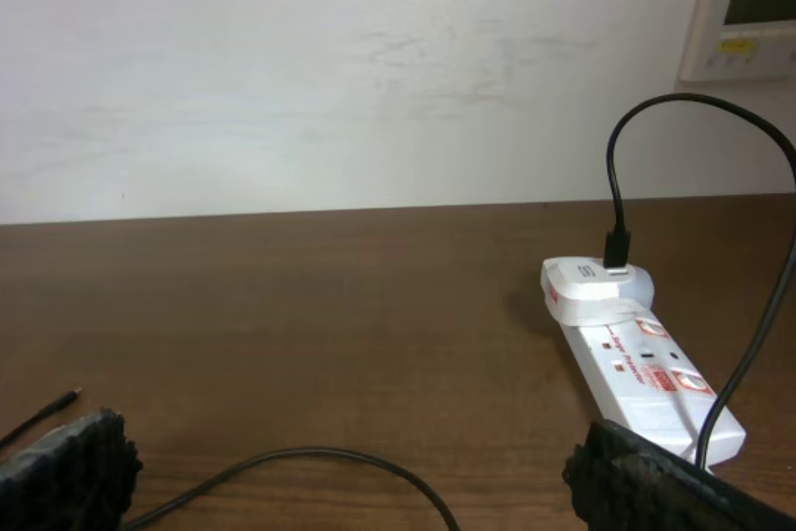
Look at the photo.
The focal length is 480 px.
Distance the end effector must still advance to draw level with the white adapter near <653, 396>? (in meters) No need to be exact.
0.16 m
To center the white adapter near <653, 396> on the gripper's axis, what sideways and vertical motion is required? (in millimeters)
180 mm to the right / 122 mm down
